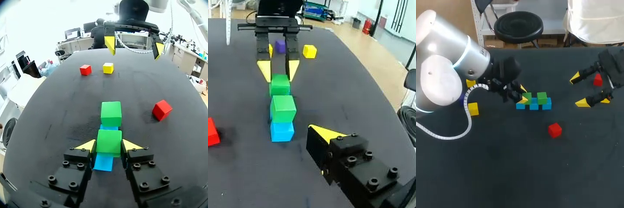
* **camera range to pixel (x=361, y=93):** 39.7 cm.
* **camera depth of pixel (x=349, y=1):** 394.6 cm.
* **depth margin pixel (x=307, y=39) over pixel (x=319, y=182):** 34.3 cm.
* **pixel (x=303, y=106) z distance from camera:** 30.4 cm.
